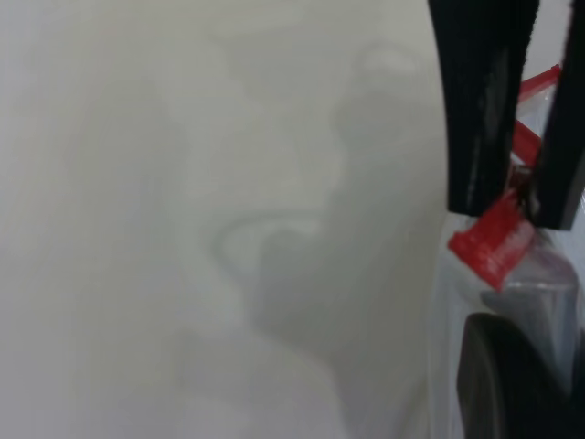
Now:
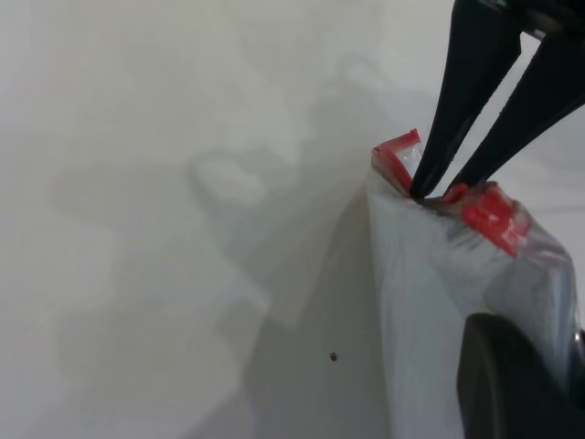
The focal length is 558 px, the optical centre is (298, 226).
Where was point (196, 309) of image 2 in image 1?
[302, 368]
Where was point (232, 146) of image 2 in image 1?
[291, 190]
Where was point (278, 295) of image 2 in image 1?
[380, 328]
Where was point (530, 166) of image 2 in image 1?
out of view
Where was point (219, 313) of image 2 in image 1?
[326, 365]
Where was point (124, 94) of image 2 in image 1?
[177, 179]
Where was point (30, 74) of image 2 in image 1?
[92, 193]
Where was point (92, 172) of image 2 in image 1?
[169, 265]
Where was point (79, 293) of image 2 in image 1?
[189, 387]
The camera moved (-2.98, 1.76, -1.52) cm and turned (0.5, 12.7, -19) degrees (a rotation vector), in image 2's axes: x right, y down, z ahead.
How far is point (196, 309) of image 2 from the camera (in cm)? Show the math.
Same point in image 1: (302, 368)
Lens distortion: small
Without the rotation = (302, 368) rotated by (-0.5, -12.7, 19) degrees = (129, 350)
Parallax in x = 129 − 196 = -67 px
Pixels from centre = 129 − 298 = -169 px
Depth = (focal length × move right − pixels from centre × move ahead) ÷ parallax = (558 × (-2.98) − (-169) × (-1.52)) ÷ (-67) = (-1662.84 − 256.88) ÷ (-67) = -1919.72 ÷ (-67) = 28.7 cm
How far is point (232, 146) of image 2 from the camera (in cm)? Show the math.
Same point in image 1: (291, 190)
Lens distortion: small
Without the rotation = (291, 190) rotated by (-0.5, -12.7, 19) degrees = (179, 173)
Parallax in x = 179 − 232 = -53 px
Pixels from centre = 179 − 298 = -119 px
Depth = (focal length × move right − pixels from centre × move ahead) ÷ parallax = (558 × (-2.98) − (-119) × (-1.52)) ÷ (-53) = (-1662.84 − 180.88) ÷ (-53) = -1843.72 ÷ (-53) = 34.8 cm
